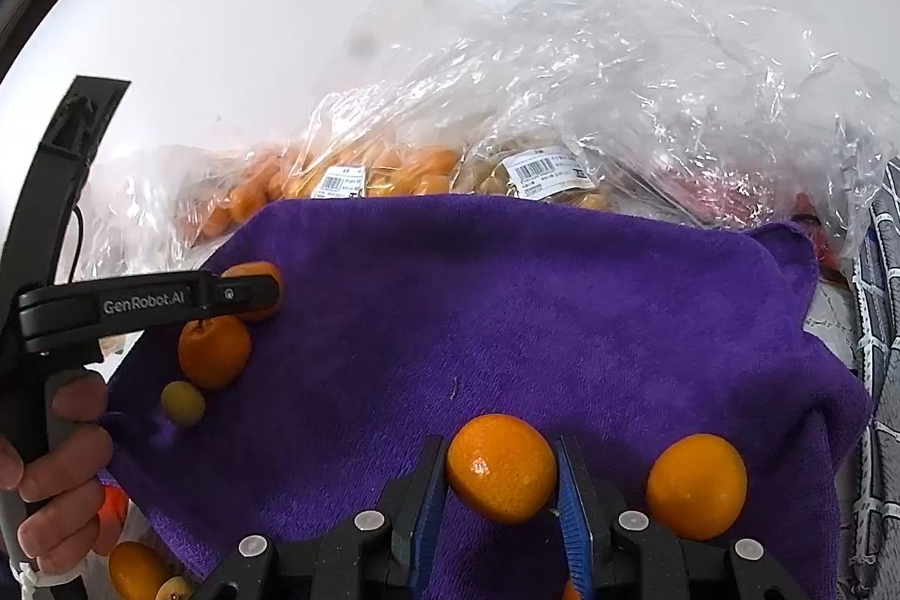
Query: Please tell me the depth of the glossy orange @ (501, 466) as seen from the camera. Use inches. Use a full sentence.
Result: The estimated depth of the glossy orange @ (501, 466) from the camera is 4.0 in.
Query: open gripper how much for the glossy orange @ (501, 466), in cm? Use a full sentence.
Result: The real width of the glossy orange @ (501, 466) is roughly 3.3 cm.
